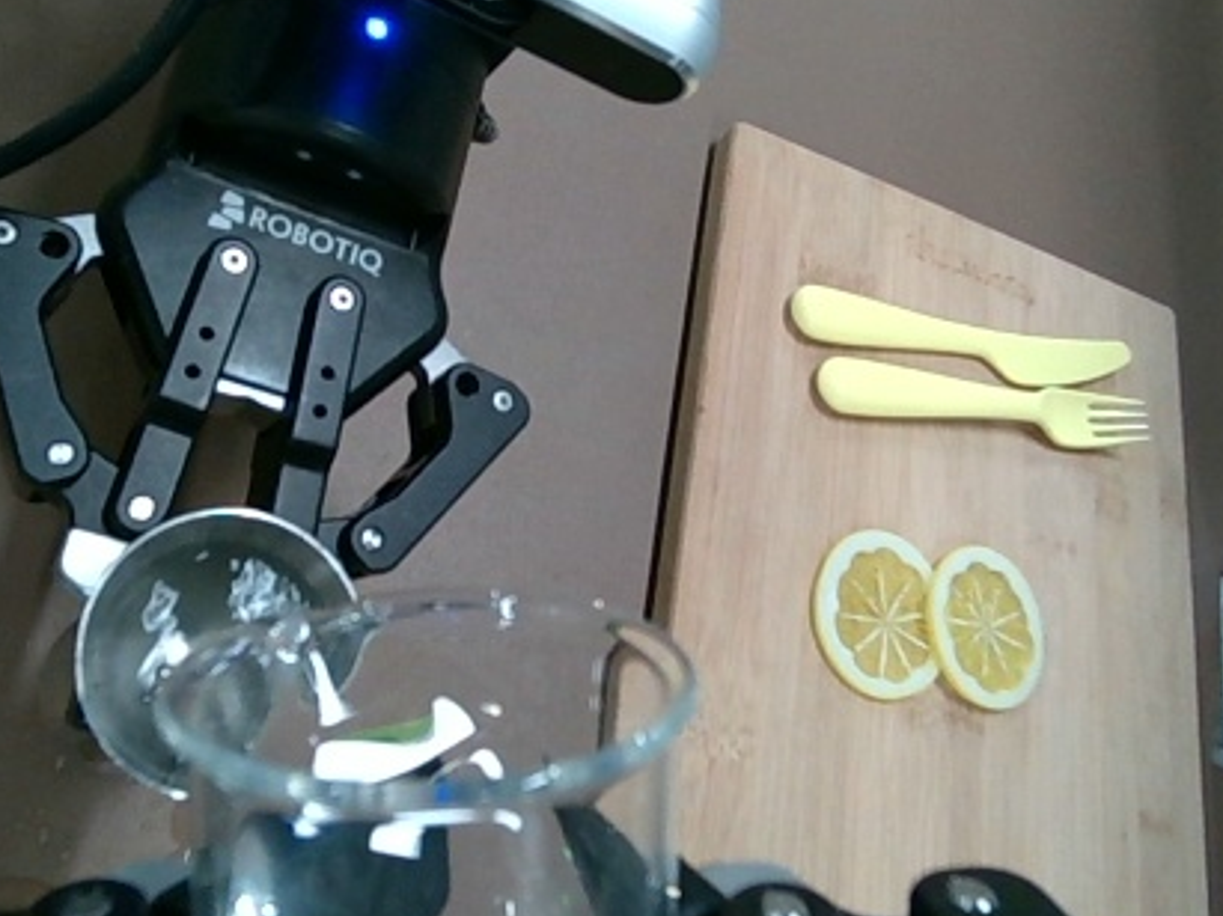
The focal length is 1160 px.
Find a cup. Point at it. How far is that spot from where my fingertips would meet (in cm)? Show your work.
Where the fingertips would meet: pixel (485, 804), depth ~ 16.4 cm
Cup: pixel (438, 863), depth ~ 10.9 cm
Ahead = object depth - fingertip depth = 10.9 - 16.4 = -5.5 cm
Right of the fingertips ~ -0.1 cm
Down from the fingertips ~ -1.4 cm
Total distance = sqrt(ahead**2 + right**2 + down**2) = sqrt((-5.5)**2 + (-0.1)**2 + (-1.4)**2) = 5.7 cm
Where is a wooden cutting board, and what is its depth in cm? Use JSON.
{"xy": [1072, 789], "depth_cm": 42.2}
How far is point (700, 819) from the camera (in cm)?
36.1
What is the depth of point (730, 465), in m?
0.405
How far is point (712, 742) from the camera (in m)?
0.371
